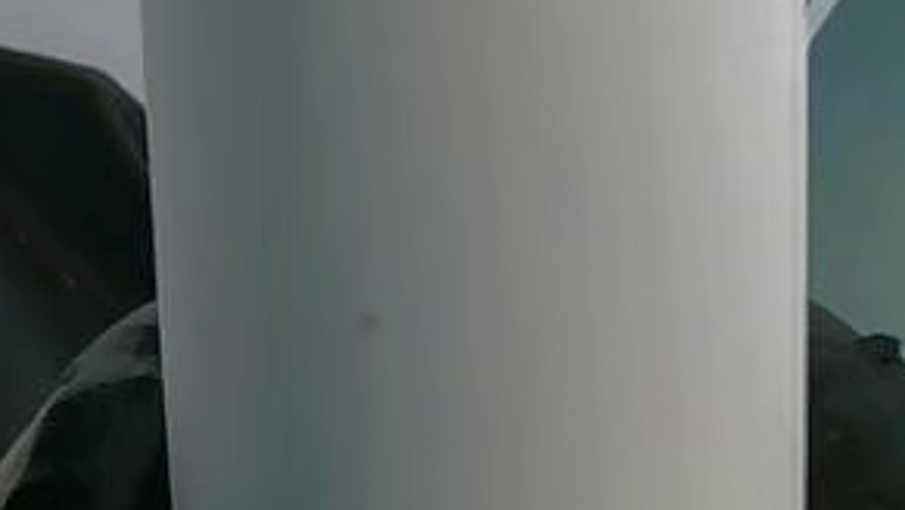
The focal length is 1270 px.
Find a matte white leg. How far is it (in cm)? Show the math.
Pixel: (474, 241)
Edge pixels: (157, 206), (804, 203)
Span in the image = sqrt((804 - 157)**2 + (206 - 203)**2) = 647 px
True span ~ 3.1 cm
Depth = focal length * true span / span in the image = 1270 * 3.1 / 647 = 6.1 cm
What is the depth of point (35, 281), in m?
0.509
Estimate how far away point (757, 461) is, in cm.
5.9
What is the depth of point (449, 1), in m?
0.055
